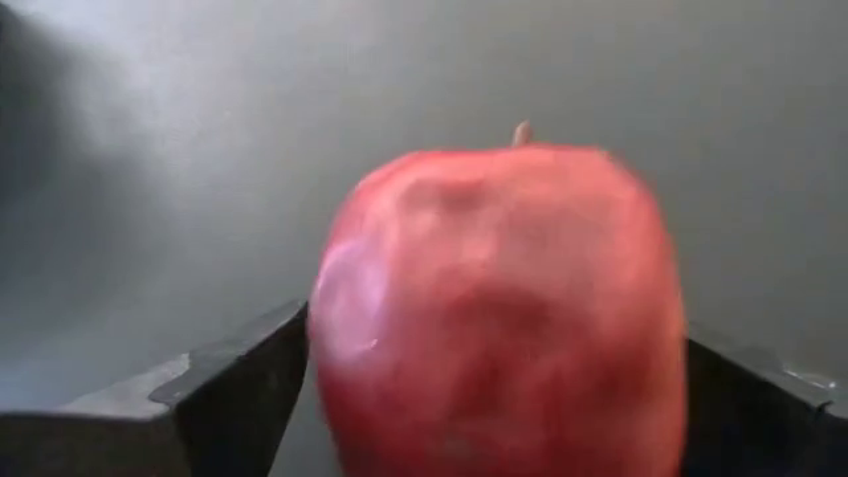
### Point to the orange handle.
I don't see the orange handle anywhere in the frame.

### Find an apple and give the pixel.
(x=501, y=312)

